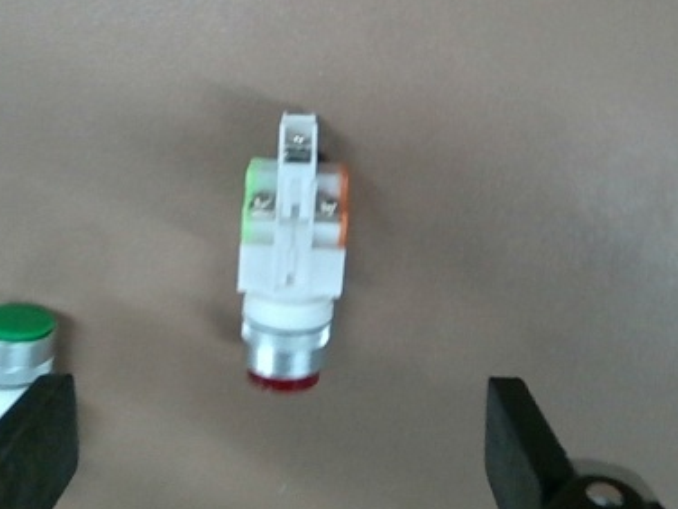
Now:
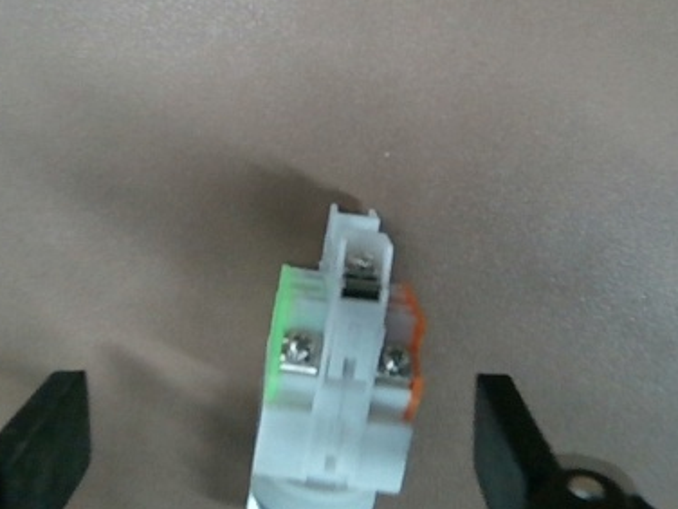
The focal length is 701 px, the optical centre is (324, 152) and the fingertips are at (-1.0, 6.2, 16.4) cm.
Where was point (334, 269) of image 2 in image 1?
[280, 148]
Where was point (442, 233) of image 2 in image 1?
[368, 127]
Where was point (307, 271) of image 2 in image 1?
[269, 159]
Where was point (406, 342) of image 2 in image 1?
[336, 193]
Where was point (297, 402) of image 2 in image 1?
[263, 239]
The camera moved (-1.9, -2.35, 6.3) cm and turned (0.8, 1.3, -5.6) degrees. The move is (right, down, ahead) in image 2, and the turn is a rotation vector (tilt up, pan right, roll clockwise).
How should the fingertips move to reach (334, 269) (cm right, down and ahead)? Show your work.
Same point in image 1: (280, 148)
Lens distortion: small
Without the rotation = (280, 148) rotated by (-0.8, -1.3, 5.6) degrees = (264, 153)
Disparity in y = 153 − 269 = -116 px
Pixels from centre = 153 − 152 = 1 px
Depth = (focal length × move down − pixels from centre × move ahead) ÷ disparity = (701 × (-2.35) − 1 × 6.3) ÷ (-116) = (-1647.35 − 6.3) ÷ (-116) = -1653.65 ÷ (-116) = 14.3 cm
Right of the camera = (x − centre x) × depth ÷ focal length = (334 − 324) × 14.3 ÷ 701 = 0.2 cm
Down from the camera = (y − centre y) × depth ÷ focal length = (269 − 152) × 14.3 ÷ 701 = 2.4 cm
From the fingertips = (right, down, depth) − fingertips = (0.2, 2.4, 14.3) − (-1.0, 6.2, 16.4) = (1.2, -3.8, -2.1) cm
If I closed now, would that point be between the fingertips? no
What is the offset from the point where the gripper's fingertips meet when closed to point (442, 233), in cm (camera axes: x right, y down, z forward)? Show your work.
Same point in image 1: (368, 127)
Lens distortion: small
Without the rotation = (368, 127) rotated by (-0.8, -1.3, 5.6) degrees = (354, 140)
Disparity in y = 140 − 233 = -93 px
Pixels from centre = 140 − 152 = -12 px
Depth = (focal length × move down − pixels from centre × move ahead) ÷ disparity = (701 × (-2.35) − (-12) × 6.3) ÷ (-93) = (-1647.35 − (-75.6)) ÷ (-93) = -1571.75 ÷ (-93) = 16.9 cm
Right of the camera = (x − centre x) × depth ÷ focal length = (442 − 324) × 16.9 ÷ 701 = 2.8 cm
Down from the camera = (y − centre y) × depth ÷ focal length = (233 − 152) × 16.9 ÷ 701 = 2.0 cm
From the fingertips = (right, down, depth) − fingertips = (2.8, 2.0, 16.9) − (-1.0, 6.2, 16.4) = (3.8, -4.2, 0.5) cm
If I closed now, would that point be between the fingertips? no
